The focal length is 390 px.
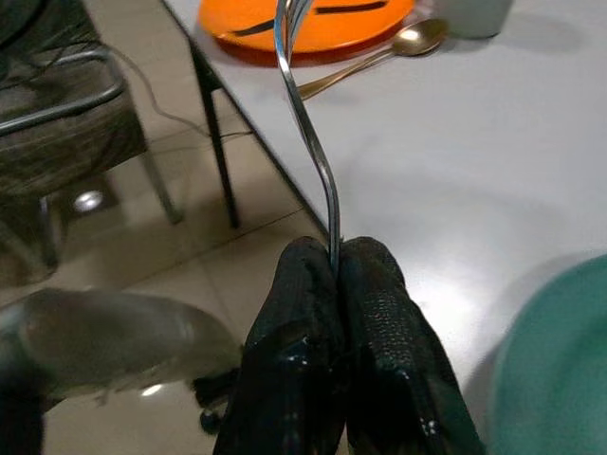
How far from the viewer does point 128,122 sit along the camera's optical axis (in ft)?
2.688

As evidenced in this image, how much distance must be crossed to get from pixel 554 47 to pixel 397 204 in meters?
0.253

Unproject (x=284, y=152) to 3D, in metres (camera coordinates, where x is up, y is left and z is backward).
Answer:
(0.051, 0.014, -0.267)

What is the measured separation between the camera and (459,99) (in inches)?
11.97

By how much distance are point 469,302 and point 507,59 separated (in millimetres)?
254

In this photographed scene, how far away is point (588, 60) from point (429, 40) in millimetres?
138

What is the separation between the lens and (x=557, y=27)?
1.217 ft

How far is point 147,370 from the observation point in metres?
0.452

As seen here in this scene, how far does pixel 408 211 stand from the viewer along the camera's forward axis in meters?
0.233

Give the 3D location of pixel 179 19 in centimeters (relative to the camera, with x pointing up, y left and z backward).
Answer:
(21.1, 12.8, -39.0)

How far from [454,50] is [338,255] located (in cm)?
33.3

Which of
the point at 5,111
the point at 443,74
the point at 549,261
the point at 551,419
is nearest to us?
the point at 551,419

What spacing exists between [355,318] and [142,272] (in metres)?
1.042

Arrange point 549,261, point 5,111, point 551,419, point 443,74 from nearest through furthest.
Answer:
point 551,419 < point 549,261 < point 443,74 < point 5,111

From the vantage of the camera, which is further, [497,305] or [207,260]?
[207,260]

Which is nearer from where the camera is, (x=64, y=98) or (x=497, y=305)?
(x=497, y=305)

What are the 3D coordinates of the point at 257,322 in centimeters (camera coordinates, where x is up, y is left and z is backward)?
(-1.7, 0.8, -6.6)

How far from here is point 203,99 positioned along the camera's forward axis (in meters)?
0.754

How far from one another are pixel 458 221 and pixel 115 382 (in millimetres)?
406

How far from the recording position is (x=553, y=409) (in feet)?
0.517

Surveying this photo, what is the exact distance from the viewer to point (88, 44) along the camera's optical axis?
0.859m

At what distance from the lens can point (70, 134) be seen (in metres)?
0.792

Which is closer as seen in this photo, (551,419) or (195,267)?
(551,419)
